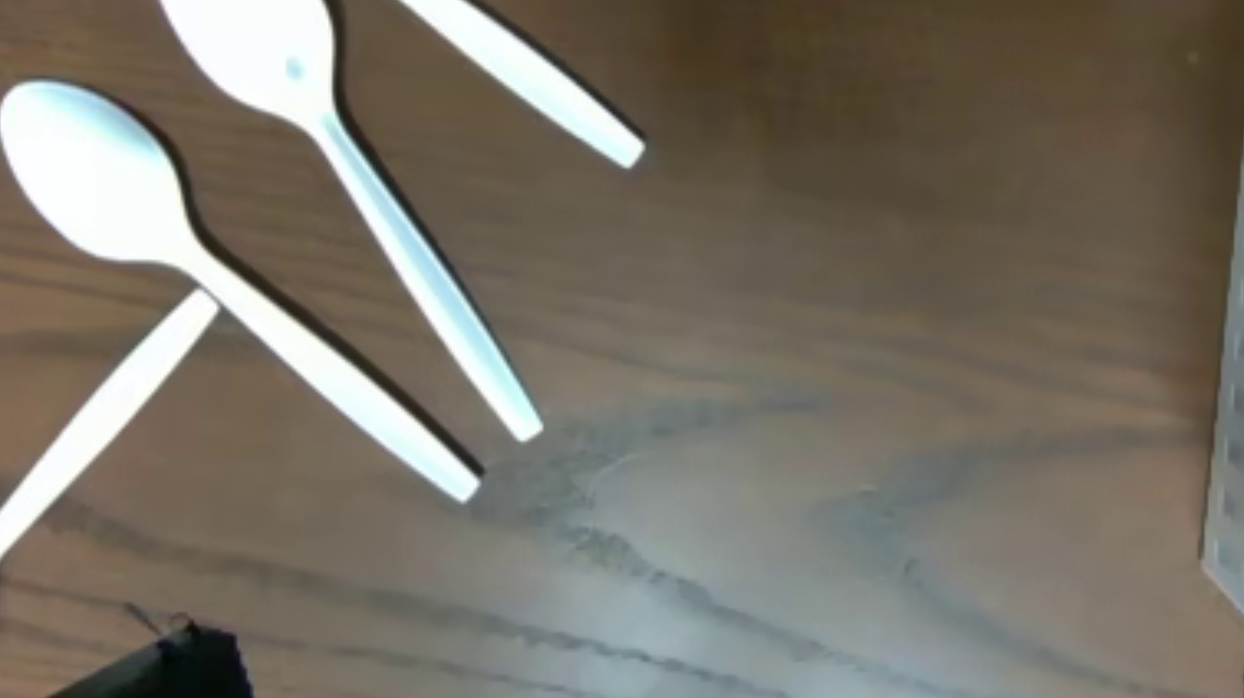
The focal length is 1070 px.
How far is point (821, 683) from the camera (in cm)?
29.4
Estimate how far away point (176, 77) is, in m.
0.289
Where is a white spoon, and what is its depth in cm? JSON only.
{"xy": [93, 166], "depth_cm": 28.8}
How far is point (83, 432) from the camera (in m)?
0.296
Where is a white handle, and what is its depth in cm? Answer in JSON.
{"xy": [307, 353], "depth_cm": 29.1}
